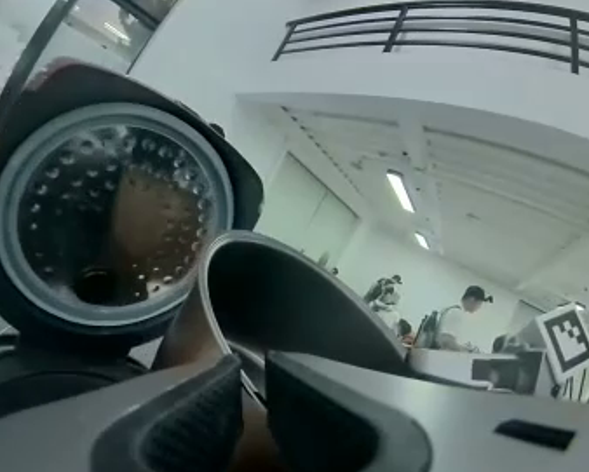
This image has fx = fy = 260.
Operator: What's farther from the viewpoint: point (356, 251) or point (161, 284)? Format: JSON
Robot: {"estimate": "point (356, 251)"}
Operator: Quick one: depth of point (236, 44) in meters? Format: JSON
Robot: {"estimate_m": 2.66}
Operator: Would you say point (84, 269) or point (290, 42) is farther from the camera? Format: JSON
Robot: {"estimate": "point (290, 42)"}
Operator: Compared to point (469, 108), how much farther from the lens is point (419, 178) in meters? Format: JSON
Robot: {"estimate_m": 1.89}
Operator: Say how far point (419, 178) is from point (356, 251). I need it in meters. Format: JSON
Robot: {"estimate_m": 3.15}
Operator: Measure the straight-line distance from point (290, 42) to point (161, 284). I need it in meters. Format: JSON
Robot: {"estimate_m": 3.68}
